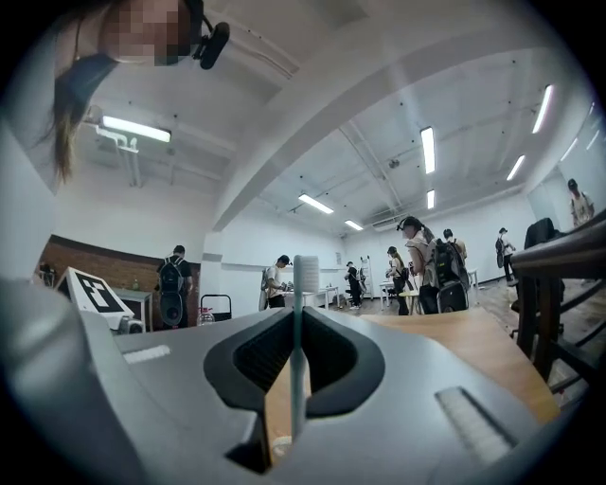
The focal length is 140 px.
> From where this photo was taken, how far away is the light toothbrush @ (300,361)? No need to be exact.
0.09 meters.
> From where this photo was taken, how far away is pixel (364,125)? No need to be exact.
1.93 meters.
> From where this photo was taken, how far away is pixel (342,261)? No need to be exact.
5.18 meters.
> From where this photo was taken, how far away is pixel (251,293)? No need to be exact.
2.88 meters.
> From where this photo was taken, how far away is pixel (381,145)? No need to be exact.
2.31 meters.
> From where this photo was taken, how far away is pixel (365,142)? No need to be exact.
2.12 meters.
